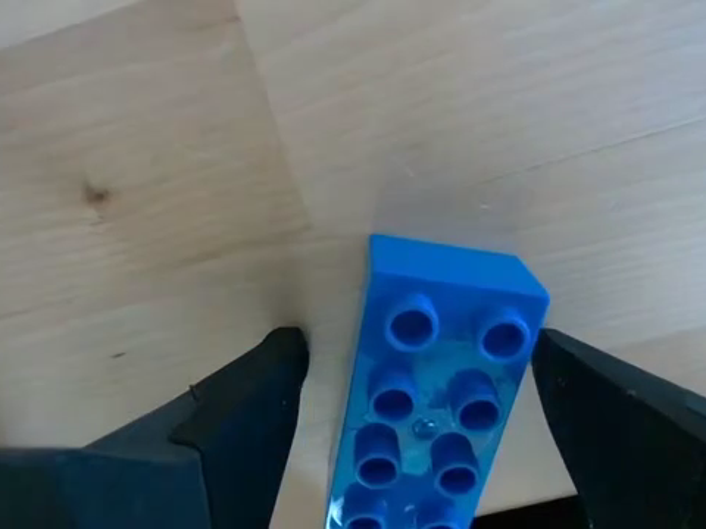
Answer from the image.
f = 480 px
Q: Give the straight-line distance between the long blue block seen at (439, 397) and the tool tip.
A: 1.9 cm.
